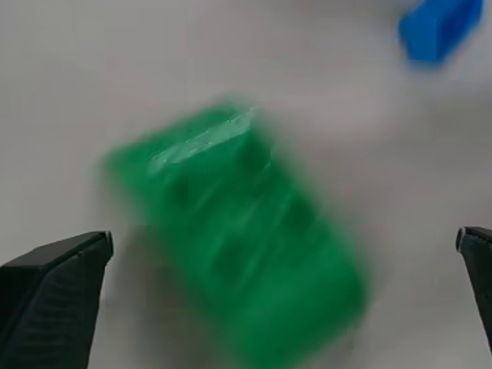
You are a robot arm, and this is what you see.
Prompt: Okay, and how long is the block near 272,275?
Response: 0.057 meters

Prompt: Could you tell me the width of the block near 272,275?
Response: 0.031 meters

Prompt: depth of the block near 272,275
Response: 0.098 meters

